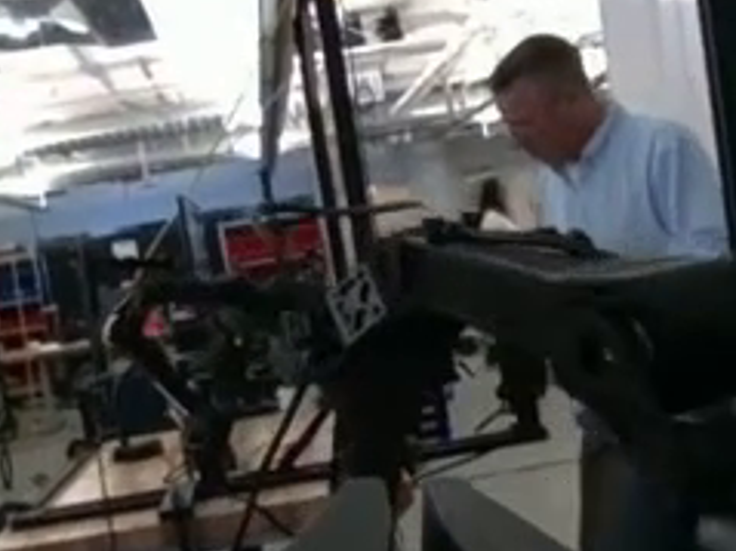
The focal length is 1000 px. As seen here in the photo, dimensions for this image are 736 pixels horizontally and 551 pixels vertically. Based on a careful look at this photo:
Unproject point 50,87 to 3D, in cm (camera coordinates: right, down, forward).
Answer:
(-172.4, -101.1, 543.2)

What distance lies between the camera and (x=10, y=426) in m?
5.374

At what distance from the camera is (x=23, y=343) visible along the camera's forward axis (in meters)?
5.428

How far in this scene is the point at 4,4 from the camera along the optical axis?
4967 millimetres

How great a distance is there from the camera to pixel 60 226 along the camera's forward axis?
5491 mm

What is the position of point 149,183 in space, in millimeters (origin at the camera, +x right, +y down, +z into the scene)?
(-1219, -505, 5556)

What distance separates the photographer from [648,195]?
1748 millimetres

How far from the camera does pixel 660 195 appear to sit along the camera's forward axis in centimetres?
174.8

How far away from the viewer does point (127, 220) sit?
217.33 inches

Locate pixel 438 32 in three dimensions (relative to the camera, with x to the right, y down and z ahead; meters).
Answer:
(0.359, -1.253, 5.319)

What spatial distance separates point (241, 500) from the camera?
179.0 cm

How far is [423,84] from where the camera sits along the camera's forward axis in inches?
209.96
